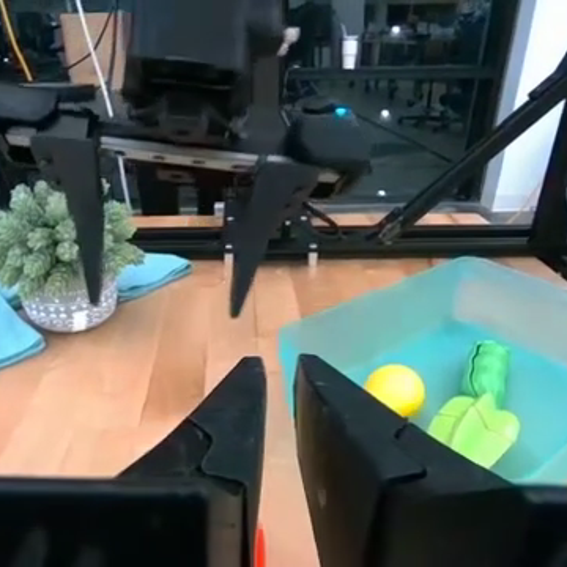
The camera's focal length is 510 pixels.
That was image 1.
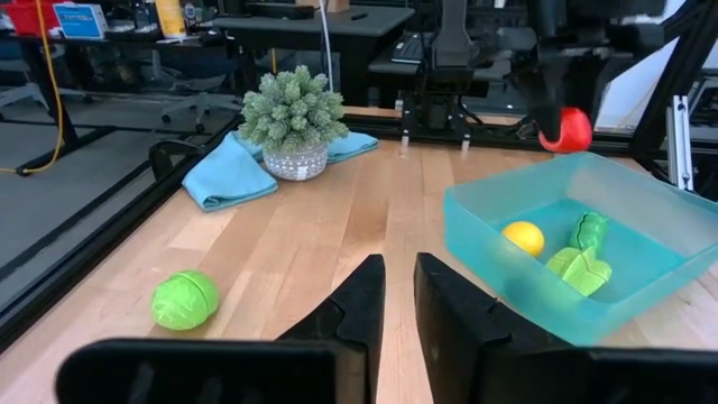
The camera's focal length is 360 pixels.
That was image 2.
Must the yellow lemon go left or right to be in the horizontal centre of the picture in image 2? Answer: left
